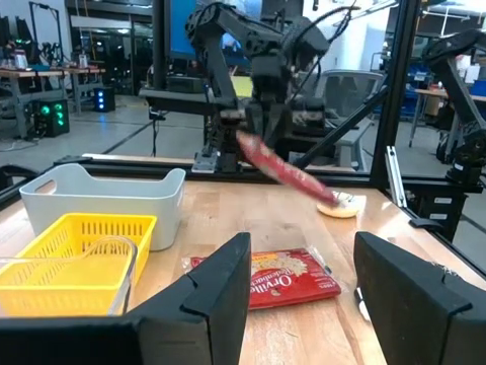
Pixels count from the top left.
Approach-axis distance from fingertips to the red snack packet at [292, 280], please. [centimetres] No need to be exact.

22 centimeters

